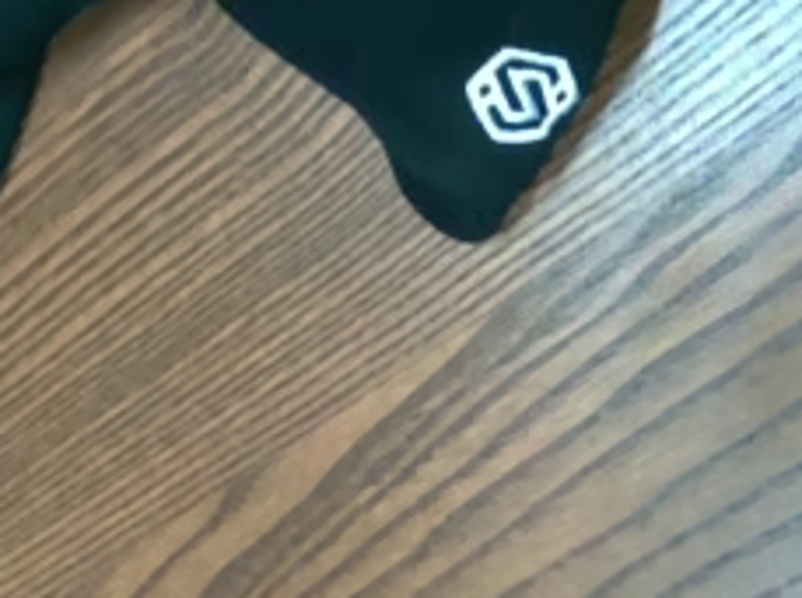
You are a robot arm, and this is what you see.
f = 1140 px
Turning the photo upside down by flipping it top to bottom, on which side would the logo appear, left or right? right
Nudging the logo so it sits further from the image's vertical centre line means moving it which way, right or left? right
